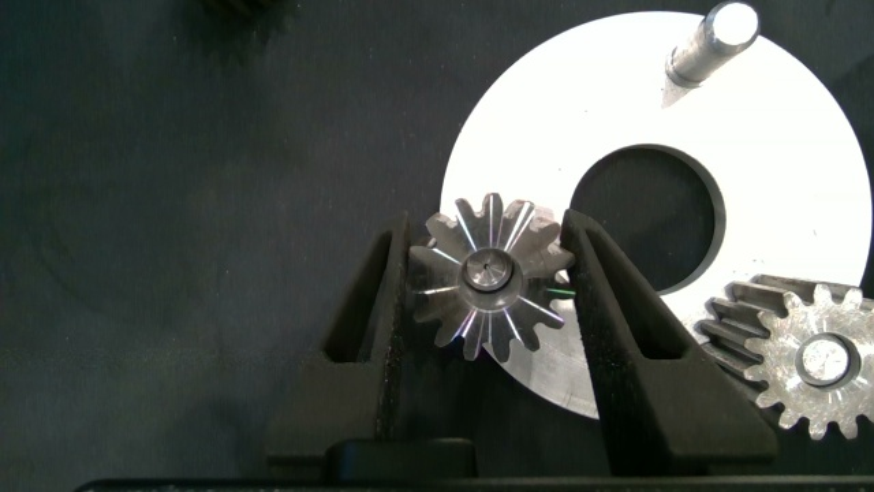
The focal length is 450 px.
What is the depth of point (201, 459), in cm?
17.2
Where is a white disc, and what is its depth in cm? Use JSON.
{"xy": [583, 101], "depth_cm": 14.5}
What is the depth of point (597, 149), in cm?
14.6
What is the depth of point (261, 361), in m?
0.168
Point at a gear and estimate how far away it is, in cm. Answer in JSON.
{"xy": [790, 335], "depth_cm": 11.7}
